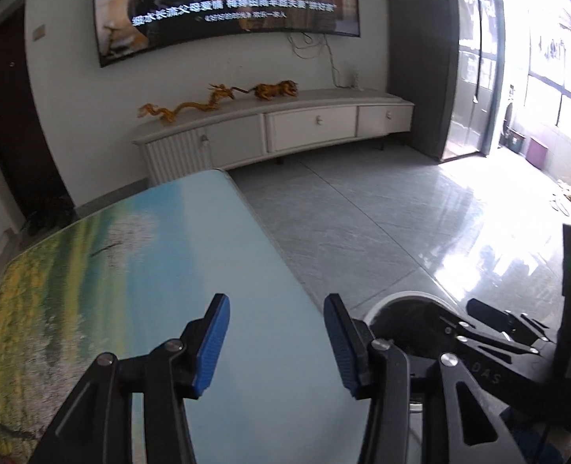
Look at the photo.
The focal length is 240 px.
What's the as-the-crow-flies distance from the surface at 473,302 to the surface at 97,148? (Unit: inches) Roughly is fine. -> Roughly 62 inches in a straight line.
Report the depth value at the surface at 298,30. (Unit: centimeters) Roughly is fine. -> About 103 centimeters.
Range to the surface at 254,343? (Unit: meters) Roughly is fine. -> The surface at 254,343 sits about 0.20 meters away.
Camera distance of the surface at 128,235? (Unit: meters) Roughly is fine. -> It's 0.31 meters away.
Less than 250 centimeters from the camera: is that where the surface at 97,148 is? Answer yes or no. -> Yes.
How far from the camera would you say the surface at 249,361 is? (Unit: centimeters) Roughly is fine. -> Approximately 18 centimeters.
